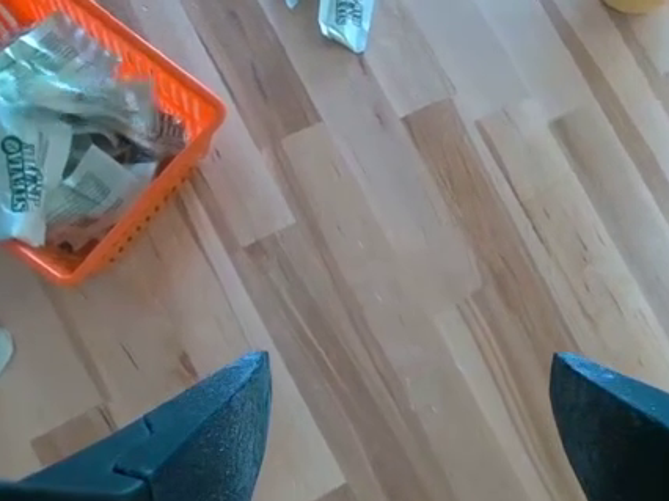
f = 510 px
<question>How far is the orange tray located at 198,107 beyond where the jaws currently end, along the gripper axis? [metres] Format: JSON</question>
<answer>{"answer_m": 0.176}</answer>
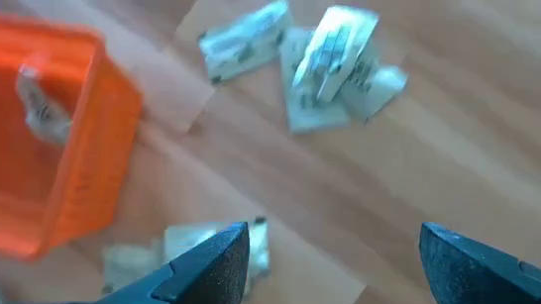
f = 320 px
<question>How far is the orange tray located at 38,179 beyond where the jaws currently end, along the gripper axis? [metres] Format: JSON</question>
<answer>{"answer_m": 0.103}</answer>
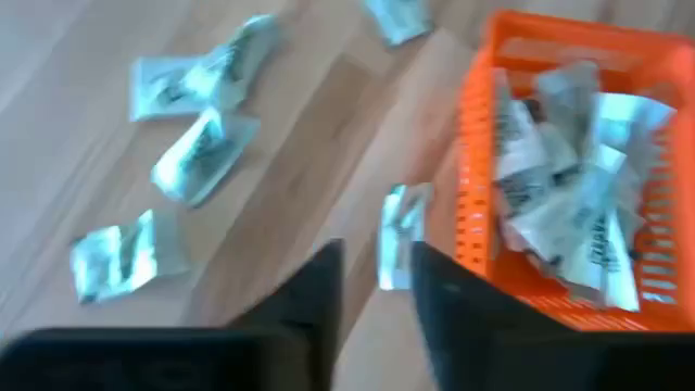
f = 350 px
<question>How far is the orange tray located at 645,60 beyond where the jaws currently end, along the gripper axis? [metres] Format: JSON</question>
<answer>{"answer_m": 0.104}</answer>
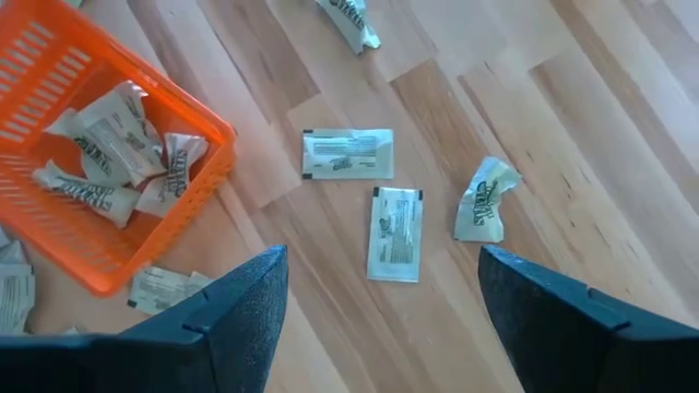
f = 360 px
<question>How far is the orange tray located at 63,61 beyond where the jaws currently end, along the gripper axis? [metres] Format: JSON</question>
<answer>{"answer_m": 0.155}</answer>
